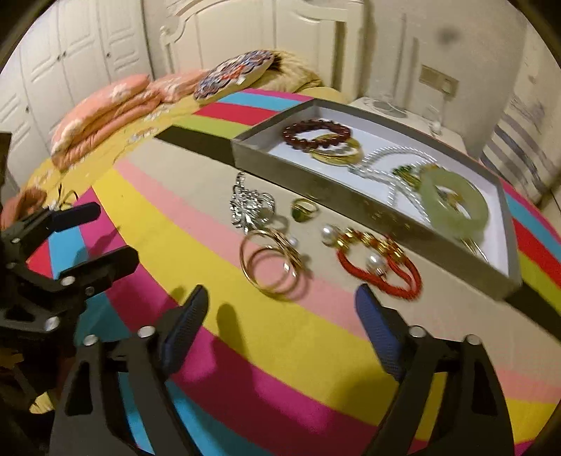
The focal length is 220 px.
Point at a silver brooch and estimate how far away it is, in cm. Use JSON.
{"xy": [252, 208], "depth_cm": 17.0}
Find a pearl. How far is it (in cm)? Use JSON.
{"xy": [377, 265], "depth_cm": 13.2}
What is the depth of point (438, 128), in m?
0.581
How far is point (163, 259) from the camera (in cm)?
15.0
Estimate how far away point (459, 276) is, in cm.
12.6
